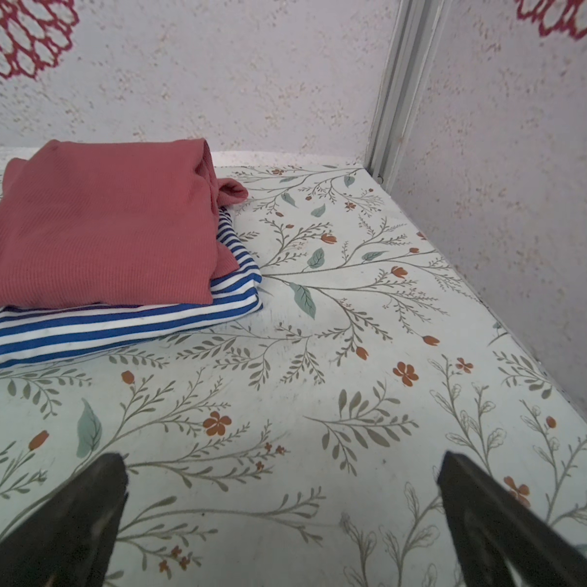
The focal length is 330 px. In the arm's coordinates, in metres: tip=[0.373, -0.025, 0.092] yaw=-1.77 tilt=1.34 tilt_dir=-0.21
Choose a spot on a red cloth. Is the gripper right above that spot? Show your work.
Red cloth: pixel (100, 229)
Spot straight below the gripper: (270, 555)
Offset right in the image ~ -0.120 m
Offset up in the image ~ 0.152 m
Image right, in the arm's axes = (cos(yaw), sin(yaw)) = (cos(-1.77), sin(-1.77)) = (-0.198, -0.980)
Image up, in the arm's axes = (-sin(yaw), cos(yaw)) = (0.980, -0.198)
Move = offset right * image right + offset up * image up = -0.120 * (-0.198, -0.980) + 0.152 * (0.980, -0.198) = (0.173, 0.088) m
Target = tip + move = (0.373, -0.025) + (0.173, 0.088) = (0.546, 0.063) m
Distance to move = sqrt(0.173**2 + 0.088**2) = 0.194 m
Lined up (within 0.02 m)? 0.194 >= 0.02, so no
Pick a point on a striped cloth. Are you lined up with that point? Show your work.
Striped cloth: pixel (25, 337)
Spot straight below the gripper: (270, 555)
Offset right in the image ~ -0.147 m
Offset up in the image ~ 0.090 m
Image right, in the arm's axes = (cos(yaw), sin(yaw)) = (cos(-1.77), sin(-1.77)) = (-0.198, -0.980)
Image up, in the arm's axes = (-sin(yaw), cos(yaw)) = (0.980, -0.198)
Move = offset right * image right + offset up * image up = -0.147 * (-0.198, -0.980) + 0.090 * (0.980, -0.198) = (0.117, 0.126) m
Target = tip + move = (0.373, -0.025) + (0.117, 0.126) = (0.490, 0.101) m
Distance to move = sqrt(0.117**2 + 0.126**2) = 0.172 m
Lined up (within 0.02 m)? 0.172 >= 0.02, so no
